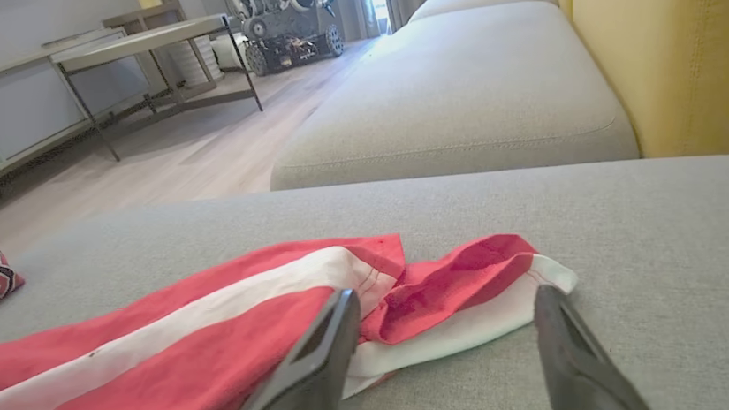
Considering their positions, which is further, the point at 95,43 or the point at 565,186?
the point at 95,43

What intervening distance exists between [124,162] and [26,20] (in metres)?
1.113

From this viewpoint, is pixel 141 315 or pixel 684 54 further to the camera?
pixel 684 54

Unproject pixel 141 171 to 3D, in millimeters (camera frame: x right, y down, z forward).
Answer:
(-945, -131, 2085)

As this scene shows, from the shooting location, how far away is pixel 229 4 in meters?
3.858

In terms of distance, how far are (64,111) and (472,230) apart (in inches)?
107.50

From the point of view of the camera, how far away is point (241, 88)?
3.211 metres

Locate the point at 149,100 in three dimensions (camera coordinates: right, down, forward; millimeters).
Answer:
(-1272, -613, 2963)

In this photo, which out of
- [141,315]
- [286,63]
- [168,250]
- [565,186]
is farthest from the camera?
[286,63]

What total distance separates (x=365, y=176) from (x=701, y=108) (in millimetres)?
440

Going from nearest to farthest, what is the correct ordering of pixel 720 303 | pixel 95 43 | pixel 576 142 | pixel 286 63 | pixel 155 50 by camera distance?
pixel 720 303 → pixel 576 142 → pixel 95 43 → pixel 155 50 → pixel 286 63

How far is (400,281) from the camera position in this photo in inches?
9.63

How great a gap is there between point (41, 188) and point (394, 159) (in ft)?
7.257

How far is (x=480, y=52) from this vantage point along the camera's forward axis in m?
0.920

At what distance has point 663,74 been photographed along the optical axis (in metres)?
0.498

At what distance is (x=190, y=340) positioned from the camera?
0.223 m

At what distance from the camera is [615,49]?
2.326ft

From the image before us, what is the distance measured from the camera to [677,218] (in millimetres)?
279

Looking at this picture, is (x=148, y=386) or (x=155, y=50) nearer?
(x=148, y=386)

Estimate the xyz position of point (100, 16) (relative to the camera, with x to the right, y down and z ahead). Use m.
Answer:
(-1.603, -1.144, 3.109)

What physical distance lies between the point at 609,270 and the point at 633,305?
0.033m

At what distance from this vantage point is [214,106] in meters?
2.873

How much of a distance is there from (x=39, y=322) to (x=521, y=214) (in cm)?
41.2
